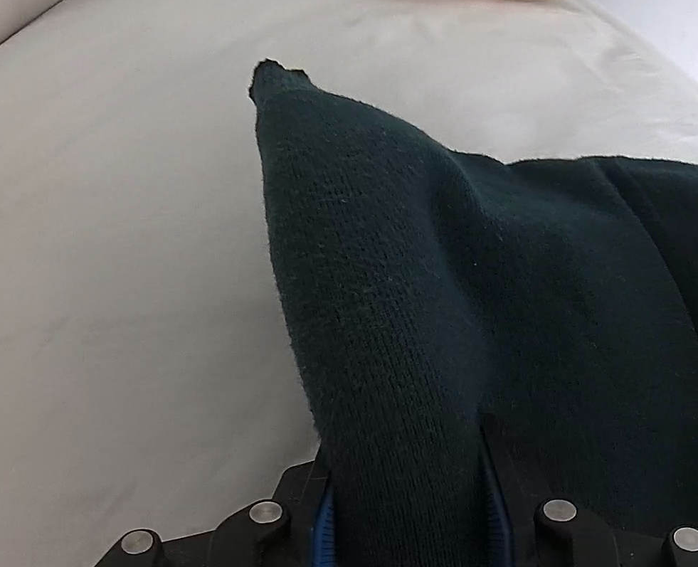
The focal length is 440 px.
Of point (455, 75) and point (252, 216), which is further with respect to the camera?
point (455, 75)

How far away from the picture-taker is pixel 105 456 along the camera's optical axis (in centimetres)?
20.3

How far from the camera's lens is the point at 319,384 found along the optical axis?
10.3 centimetres

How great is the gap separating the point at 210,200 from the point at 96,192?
11.2 centimetres

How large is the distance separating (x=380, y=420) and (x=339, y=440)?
1.1 cm

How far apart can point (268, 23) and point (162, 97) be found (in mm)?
239

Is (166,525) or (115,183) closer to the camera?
(166,525)

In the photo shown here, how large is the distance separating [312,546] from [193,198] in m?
0.300

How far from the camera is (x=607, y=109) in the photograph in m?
0.460

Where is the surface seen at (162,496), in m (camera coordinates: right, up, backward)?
(-0.100, -0.105, -0.194)

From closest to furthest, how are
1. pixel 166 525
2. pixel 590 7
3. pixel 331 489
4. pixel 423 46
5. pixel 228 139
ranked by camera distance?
pixel 331 489 → pixel 166 525 → pixel 228 139 → pixel 423 46 → pixel 590 7

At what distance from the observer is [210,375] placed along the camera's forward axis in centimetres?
23.8

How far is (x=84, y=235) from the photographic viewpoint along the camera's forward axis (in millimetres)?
298

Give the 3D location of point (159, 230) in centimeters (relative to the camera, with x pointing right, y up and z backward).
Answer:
(-14.0, 4.1, -30.3)

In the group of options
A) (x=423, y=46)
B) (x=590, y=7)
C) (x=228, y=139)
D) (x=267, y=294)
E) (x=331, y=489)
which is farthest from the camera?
(x=590, y=7)

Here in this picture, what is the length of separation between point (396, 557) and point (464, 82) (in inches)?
19.31

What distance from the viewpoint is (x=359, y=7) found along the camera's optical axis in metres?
0.615

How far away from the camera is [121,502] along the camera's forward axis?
188 mm

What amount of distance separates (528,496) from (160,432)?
20.1cm

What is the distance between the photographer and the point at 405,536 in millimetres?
87

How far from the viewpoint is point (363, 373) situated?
9.9 centimetres

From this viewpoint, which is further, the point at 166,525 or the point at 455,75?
the point at 455,75

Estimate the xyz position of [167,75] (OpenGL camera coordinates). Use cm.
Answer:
(-22.5, 25.2, -45.8)
